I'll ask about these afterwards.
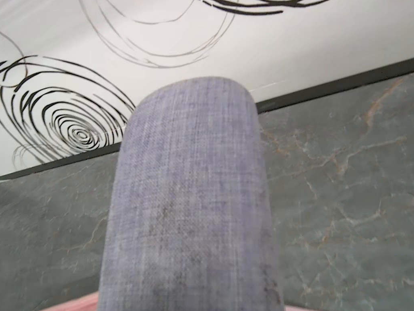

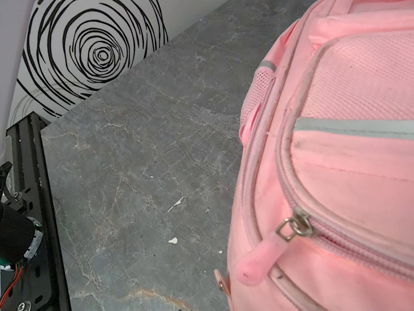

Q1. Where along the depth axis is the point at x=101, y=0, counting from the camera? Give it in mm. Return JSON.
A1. {"result_mm": 528}

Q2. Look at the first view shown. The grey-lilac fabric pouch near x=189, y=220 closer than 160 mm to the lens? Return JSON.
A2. {"result": true}

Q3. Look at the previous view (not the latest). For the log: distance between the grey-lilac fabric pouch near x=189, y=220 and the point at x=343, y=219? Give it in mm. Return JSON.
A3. {"result_mm": 259}

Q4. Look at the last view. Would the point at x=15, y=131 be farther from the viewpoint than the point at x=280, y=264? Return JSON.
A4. {"result": true}

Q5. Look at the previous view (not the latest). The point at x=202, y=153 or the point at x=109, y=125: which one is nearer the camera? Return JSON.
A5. {"result": "point at x=202, y=153"}

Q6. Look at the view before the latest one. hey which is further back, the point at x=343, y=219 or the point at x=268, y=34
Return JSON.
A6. {"result": "point at x=268, y=34"}

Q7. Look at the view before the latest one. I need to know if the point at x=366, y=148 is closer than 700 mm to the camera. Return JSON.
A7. {"result": true}

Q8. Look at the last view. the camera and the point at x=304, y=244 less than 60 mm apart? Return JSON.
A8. {"result": false}

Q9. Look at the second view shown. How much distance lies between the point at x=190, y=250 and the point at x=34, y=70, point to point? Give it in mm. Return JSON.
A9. {"result_mm": 475}

